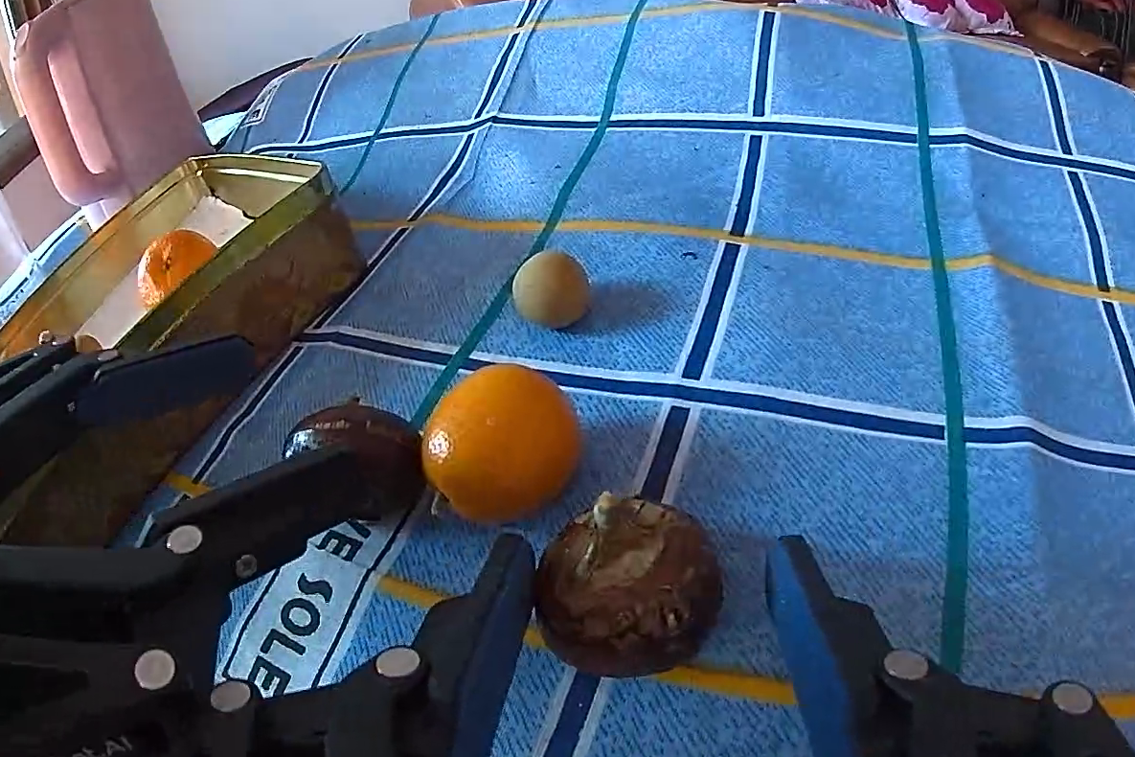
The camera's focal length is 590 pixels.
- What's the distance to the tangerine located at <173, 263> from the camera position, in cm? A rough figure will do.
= 20
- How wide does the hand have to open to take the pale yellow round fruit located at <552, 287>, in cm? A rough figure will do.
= 3
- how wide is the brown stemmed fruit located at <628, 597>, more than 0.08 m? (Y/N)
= N
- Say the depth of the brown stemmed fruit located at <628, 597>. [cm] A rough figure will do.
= 10
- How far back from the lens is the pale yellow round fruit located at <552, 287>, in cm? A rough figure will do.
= 19
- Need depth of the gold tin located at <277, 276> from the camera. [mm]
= 193
